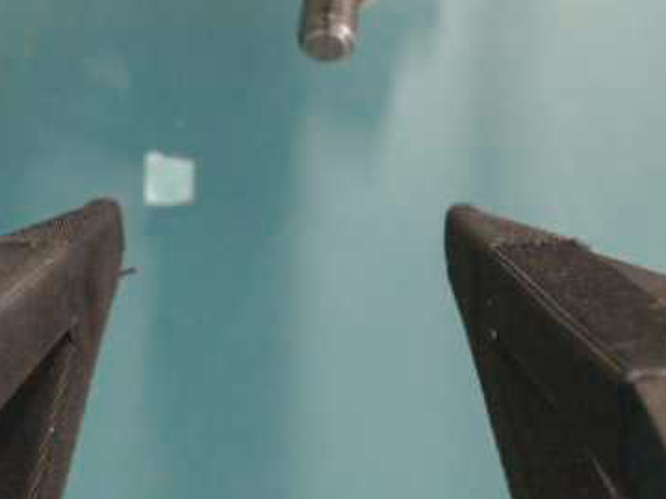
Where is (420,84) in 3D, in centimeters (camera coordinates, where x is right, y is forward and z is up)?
(2.3, 30.6, 4.3)

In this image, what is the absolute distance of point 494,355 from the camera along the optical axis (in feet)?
0.44

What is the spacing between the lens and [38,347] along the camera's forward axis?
115 mm

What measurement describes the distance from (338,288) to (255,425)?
3.9 centimetres

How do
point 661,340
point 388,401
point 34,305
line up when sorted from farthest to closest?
1. point 388,401
2. point 34,305
3. point 661,340

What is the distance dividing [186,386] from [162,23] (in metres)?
0.09

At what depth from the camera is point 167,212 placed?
0.938 feet

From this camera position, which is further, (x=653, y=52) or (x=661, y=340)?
(x=653, y=52)

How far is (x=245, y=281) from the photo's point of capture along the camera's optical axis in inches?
11.17

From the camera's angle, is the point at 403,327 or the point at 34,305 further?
the point at 403,327

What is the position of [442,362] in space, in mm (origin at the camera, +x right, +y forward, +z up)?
(26, 285, -27)

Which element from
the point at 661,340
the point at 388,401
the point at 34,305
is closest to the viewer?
the point at 661,340

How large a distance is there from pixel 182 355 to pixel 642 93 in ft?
0.46

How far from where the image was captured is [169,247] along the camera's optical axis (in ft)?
0.93

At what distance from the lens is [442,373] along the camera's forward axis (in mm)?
284

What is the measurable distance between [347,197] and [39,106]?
79 mm

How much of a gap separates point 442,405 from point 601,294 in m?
0.18

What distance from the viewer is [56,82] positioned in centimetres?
29.2

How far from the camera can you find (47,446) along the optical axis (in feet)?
0.42

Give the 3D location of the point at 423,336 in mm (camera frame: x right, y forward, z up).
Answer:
(22, 286, -21)

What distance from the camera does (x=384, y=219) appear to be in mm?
293

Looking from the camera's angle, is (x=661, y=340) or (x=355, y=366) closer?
(x=661, y=340)

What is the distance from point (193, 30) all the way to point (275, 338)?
8.3 centimetres
